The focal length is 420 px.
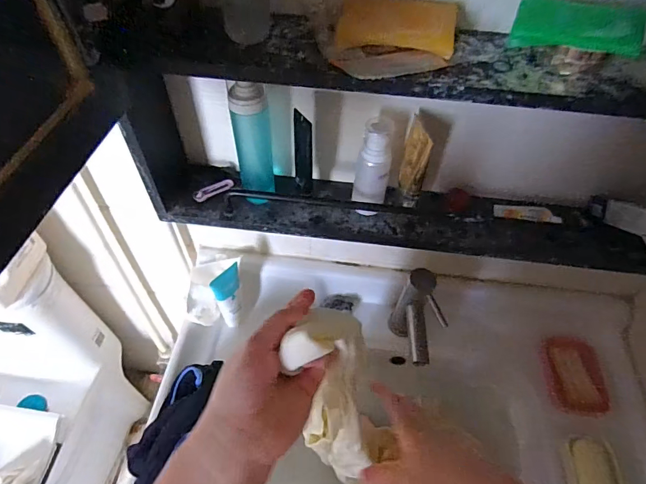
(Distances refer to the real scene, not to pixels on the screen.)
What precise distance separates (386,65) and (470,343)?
2.027 feet

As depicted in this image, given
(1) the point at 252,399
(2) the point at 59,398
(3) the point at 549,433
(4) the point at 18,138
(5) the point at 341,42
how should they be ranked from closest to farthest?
1. (1) the point at 252,399
2. (4) the point at 18,138
3. (5) the point at 341,42
4. (3) the point at 549,433
5. (2) the point at 59,398

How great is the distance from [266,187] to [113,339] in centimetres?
80.4

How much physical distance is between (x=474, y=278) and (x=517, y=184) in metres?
0.291

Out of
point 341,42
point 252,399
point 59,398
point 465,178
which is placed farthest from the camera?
point 59,398

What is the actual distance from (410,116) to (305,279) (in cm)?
40.3

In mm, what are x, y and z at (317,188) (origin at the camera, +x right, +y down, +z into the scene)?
(-7, -78, 611)

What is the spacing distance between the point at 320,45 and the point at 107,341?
3.283 ft

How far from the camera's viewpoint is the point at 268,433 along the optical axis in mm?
272

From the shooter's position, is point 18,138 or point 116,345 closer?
point 18,138

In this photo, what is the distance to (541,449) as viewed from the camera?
725mm

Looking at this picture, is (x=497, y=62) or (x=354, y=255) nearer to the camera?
(x=497, y=62)

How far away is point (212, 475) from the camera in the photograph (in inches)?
10.05

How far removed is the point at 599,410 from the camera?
0.713 m

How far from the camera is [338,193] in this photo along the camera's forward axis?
608 millimetres

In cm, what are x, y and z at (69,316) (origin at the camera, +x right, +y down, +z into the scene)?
(-59.4, 17.5, 98.1)

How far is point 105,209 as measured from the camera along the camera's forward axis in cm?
77.4

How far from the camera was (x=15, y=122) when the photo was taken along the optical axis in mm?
312

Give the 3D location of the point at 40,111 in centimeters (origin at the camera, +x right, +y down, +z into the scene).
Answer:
(-22.3, -10.3, 33.0)

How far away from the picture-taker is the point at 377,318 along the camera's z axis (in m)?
0.830

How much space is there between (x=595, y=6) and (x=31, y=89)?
45.0 centimetres

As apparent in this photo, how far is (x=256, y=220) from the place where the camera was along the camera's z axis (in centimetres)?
57.6

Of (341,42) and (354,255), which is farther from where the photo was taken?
(354,255)
